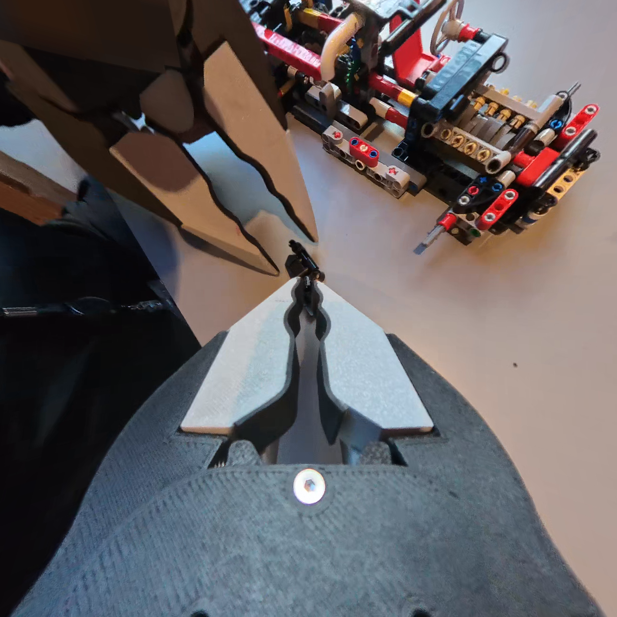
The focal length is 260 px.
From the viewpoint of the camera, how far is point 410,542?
0.04 metres

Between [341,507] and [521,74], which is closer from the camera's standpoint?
[341,507]

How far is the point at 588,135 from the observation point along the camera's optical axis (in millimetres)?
129

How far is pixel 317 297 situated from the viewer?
0.12 meters

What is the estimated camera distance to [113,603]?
3.7cm

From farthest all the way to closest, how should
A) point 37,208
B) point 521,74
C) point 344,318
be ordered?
point 37,208, point 521,74, point 344,318

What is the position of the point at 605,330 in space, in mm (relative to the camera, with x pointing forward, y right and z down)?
(141, 162, 12)

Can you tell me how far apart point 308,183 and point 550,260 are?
164 millimetres

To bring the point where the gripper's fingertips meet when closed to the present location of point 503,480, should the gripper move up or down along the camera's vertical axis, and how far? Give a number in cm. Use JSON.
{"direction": "down", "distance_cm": 5.0}

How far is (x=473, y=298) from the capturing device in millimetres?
157

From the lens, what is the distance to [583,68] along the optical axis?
175 millimetres

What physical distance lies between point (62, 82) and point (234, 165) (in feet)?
0.40

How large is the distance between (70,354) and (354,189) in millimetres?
244

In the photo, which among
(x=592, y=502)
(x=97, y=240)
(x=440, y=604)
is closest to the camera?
(x=440, y=604)

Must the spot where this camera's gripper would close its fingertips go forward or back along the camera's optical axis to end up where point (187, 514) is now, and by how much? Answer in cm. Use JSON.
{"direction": "back", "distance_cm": 10.7}

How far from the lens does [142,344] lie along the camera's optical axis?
0.25m

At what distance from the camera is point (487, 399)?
0.474 ft

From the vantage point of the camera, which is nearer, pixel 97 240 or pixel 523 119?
pixel 523 119

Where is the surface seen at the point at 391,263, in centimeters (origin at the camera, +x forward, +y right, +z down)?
(17.1, 5.5, -3.0)

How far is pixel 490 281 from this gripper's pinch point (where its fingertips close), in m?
0.11

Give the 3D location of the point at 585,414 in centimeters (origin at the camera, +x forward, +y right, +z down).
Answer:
(13.5, 14.4, 5.5)

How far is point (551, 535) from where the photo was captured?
127mm

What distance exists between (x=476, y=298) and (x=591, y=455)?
94 mm

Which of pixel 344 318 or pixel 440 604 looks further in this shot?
pixel 344 318

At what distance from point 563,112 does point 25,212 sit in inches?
47.66

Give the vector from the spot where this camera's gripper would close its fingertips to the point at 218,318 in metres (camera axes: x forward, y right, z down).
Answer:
(0.031, -0.063, 0.021)

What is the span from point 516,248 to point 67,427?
0.33 meters
